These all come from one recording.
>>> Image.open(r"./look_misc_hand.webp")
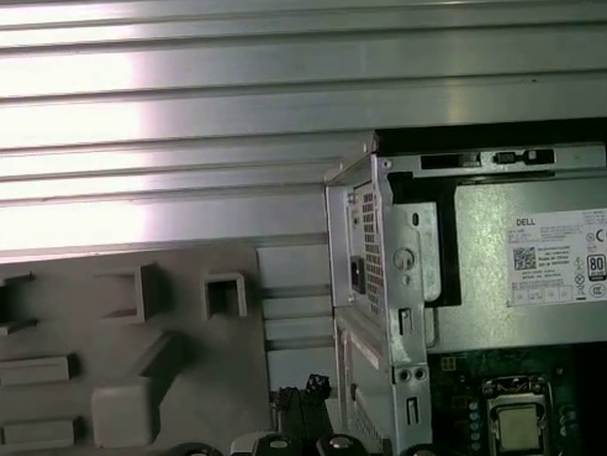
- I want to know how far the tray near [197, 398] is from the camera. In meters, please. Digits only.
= 0.366
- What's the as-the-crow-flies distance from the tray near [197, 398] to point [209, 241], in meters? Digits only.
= 0.118
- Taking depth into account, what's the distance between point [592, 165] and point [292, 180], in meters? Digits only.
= 0.207
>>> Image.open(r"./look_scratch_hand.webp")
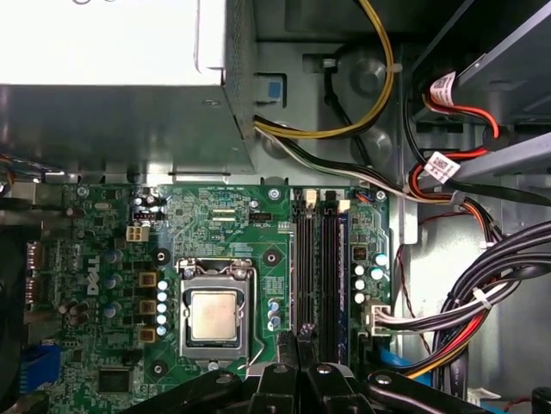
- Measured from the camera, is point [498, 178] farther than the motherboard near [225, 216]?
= No
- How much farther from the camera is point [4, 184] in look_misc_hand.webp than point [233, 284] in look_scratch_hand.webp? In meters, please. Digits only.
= 0.135
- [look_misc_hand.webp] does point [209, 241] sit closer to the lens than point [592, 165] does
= No
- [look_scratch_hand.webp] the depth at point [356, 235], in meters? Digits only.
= 0.231
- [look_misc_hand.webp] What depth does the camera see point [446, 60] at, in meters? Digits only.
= 0.391
